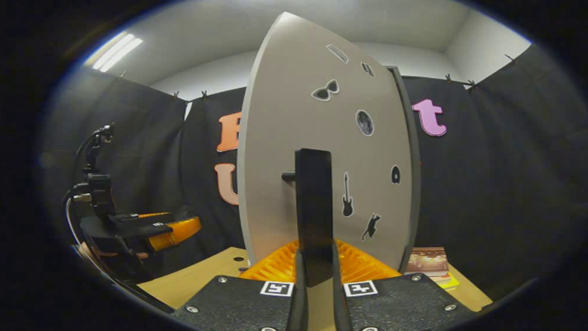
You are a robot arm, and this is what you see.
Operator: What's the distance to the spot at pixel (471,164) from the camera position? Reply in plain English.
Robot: Roughly 0.711 m.
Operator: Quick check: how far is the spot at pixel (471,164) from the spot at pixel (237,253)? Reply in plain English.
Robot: It's about 1.382 m.
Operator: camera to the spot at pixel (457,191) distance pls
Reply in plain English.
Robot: Approximately 0.719 m.
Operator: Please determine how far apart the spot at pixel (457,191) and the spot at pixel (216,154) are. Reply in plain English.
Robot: That's roughly 1.296 m.
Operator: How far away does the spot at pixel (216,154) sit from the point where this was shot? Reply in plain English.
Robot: 0.885 m.
